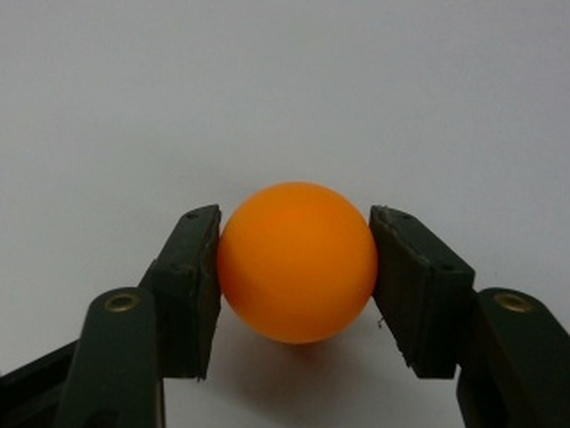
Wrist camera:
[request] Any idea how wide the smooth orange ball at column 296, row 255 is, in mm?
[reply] Roughly 34 millimeters
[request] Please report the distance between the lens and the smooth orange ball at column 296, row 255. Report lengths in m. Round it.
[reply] Roughly 0.08 meters
